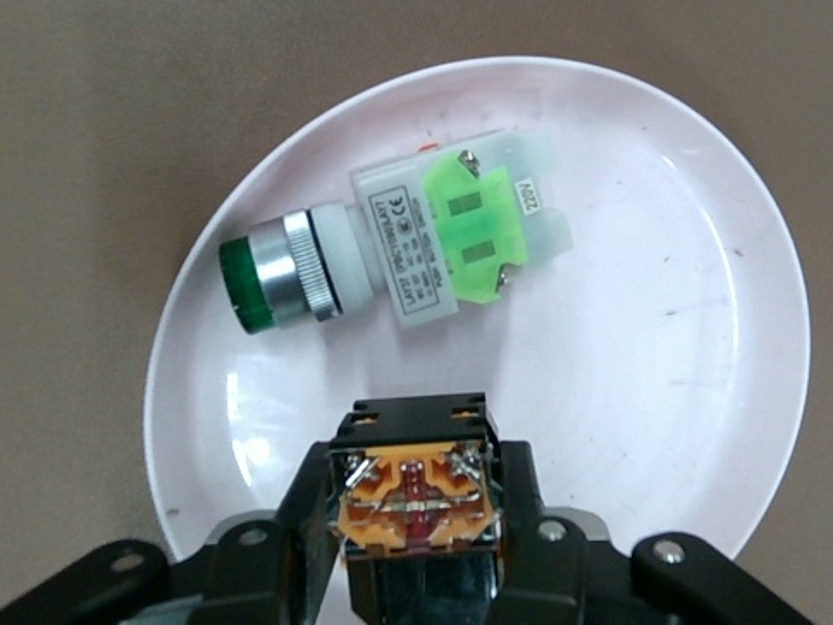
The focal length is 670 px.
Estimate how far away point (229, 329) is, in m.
0.168
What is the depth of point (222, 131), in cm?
16.5
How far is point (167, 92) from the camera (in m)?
0.161
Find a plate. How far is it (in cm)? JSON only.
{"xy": [647, 358], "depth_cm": 20.6}
